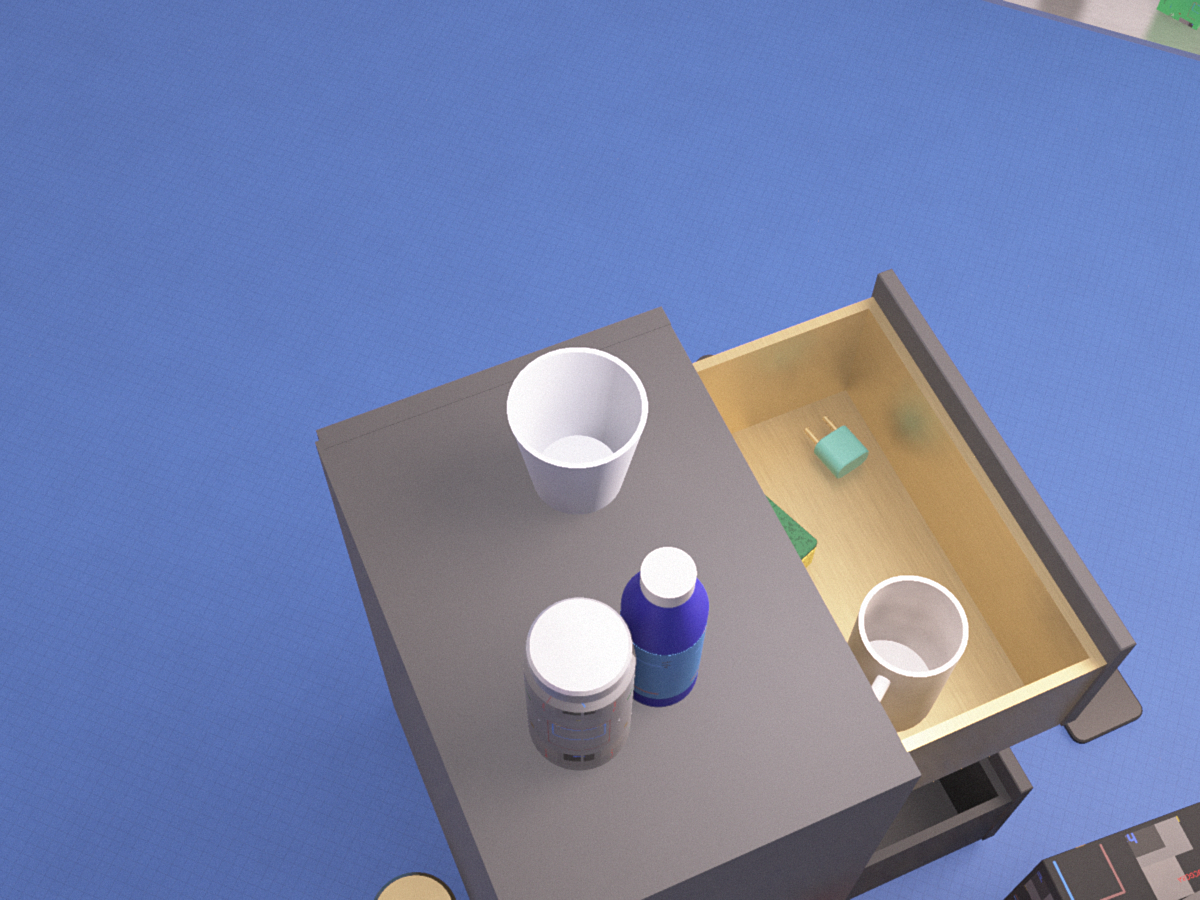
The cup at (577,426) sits 1.03 m from the camera.
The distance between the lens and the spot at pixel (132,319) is 1.69 m.
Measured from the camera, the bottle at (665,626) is 0.85 m away.
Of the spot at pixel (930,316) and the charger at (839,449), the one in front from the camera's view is the charger at (839,449).
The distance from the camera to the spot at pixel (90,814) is 1.42 m.
